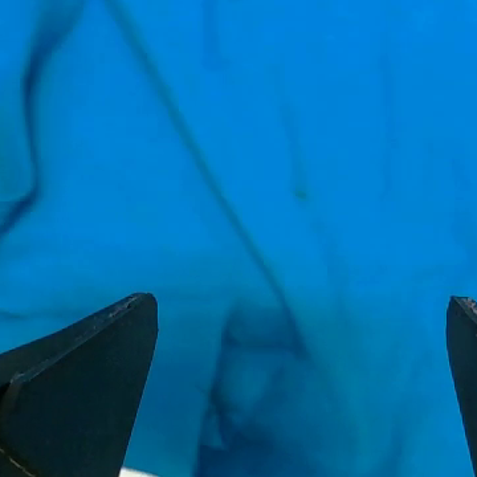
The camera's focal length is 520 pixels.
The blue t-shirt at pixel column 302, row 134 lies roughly 137 mm from the fingertips.
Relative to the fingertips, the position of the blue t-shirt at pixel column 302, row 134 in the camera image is higher.
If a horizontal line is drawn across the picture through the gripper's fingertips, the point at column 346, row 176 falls above it.
